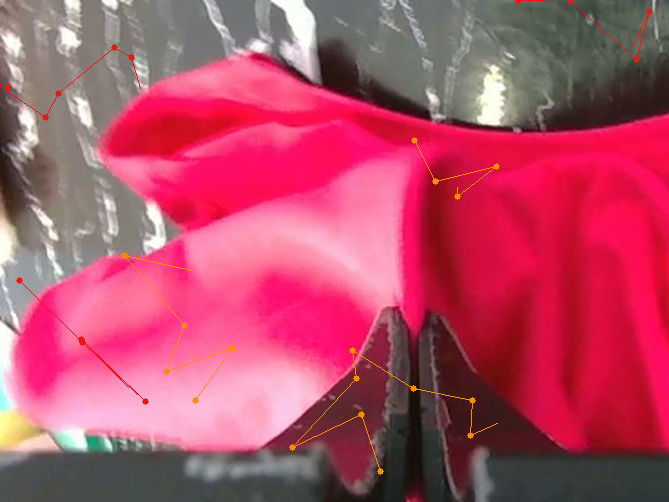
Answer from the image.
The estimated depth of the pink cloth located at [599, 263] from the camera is 0.166 meters.
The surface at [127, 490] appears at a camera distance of 0.035 meters.
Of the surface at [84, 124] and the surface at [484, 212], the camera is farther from the surface at [84, 124].
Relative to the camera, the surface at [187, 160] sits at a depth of 0.269 meters.
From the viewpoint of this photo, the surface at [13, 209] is 0.556 meters away.
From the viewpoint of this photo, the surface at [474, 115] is 0.205 meters away.
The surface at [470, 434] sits 0.083 meters from the camera.
